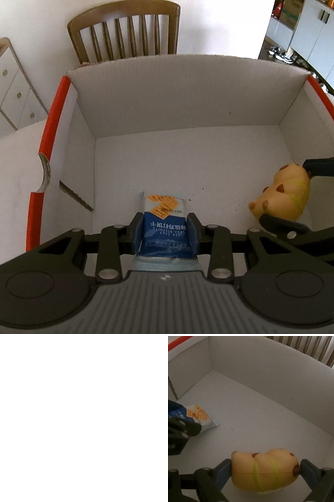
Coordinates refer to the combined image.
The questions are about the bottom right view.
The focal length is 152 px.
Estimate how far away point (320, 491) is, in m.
0.067
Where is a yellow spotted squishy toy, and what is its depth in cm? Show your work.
Position in the image: (264, 468)
Opposite edges: (231, 473), (299, 469)
Apparent span = √((299 − 231)² + (473 − 469)²) = 68 px
Actual span ≈ 6.1 cm
Distance from the camera = focal length × actual span ÷ apparent span = 152 × 6.1 ÷ 68 = 13.6 cm
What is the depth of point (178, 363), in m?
0.197
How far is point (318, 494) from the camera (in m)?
0.065
